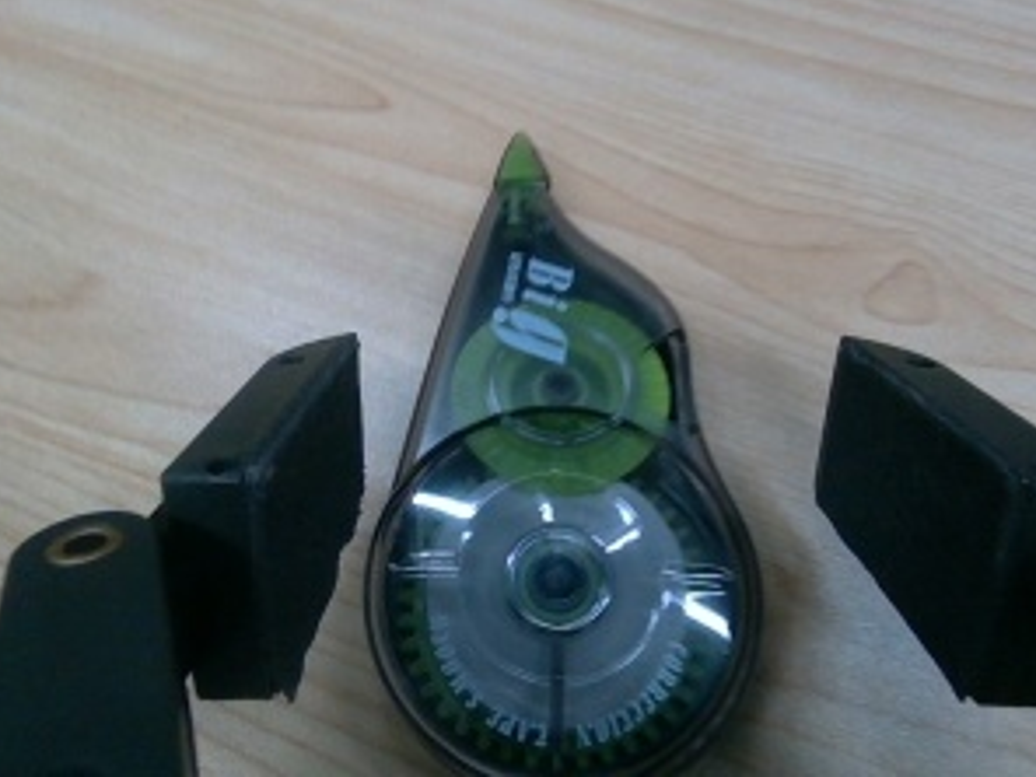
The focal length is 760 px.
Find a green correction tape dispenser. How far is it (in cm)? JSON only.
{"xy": [565, 610], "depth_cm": 9.2}
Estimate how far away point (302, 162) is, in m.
0.148
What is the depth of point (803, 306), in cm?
13.1
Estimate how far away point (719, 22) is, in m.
0.169
